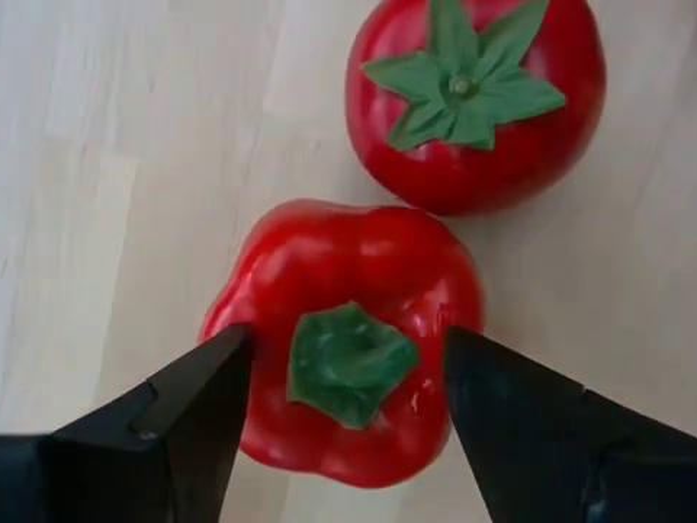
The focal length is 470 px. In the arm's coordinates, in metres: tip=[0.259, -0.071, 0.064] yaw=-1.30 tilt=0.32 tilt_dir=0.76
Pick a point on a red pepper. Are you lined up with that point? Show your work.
Red pepper: at (346, 337)
Where the gripper would land: (333, 348)
Offset right in the image ≈ 0.003 m
Offset up in the image ≈ 0.004 m
Image right, in the arm's axes = (cos(yaw), sin(yaw)) = (cos(-1.30), sin(-1.30)) = (0.267, -0.964)
Image up, in the arm's axes = (-sin(yaw), cos(yaw)) = (0.964, 0.267)
Move = offset right × image right + offset up × image up = 0.003 × (0.267, -0.964) + 0.004 × (0.964, 0.267) = (0.005, -0.002) m
New position = tip + move = (0.259, -0.071) + (0.005, -0.002) = (0.264, -0.073) m
Distance to move = √(0.005² + (-0.002)²) = 0.005 m
Lined up (within 0.02 m)? 0.005 < 0.02, so yes
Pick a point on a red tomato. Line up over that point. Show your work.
Red tomato: at (477, 95)
Where the gripper would land: (333, 348)
Offset right in the image ≈ 0.032 m
Offset up in the image ≈ 0.058 m
Image right, in the arm's axes = (cos(yaw), sin(yaw)) = (cos(-1.30), sin(-1.30)) = (0.267, -0.964)
Image up, in the arm's axes = (-sin(yaw), cos(yaw)) = (0.964, 0.267)
Move = offset right × image right + offset up × image up = 0.032 × (0.267, -0.964) + 0.058 × (0.964, 0.267) = (0.064, -0.015) m
New position = tip + move = (0.259, -0.071) + (0.064, -0.015) = (0.323, -0.086) m
Distance to move = √(0.064² + (-0.015)²) = 0.066 m
Lined up to begin with (within 0.02 m)? 0.066 ≥ 0.02, so no
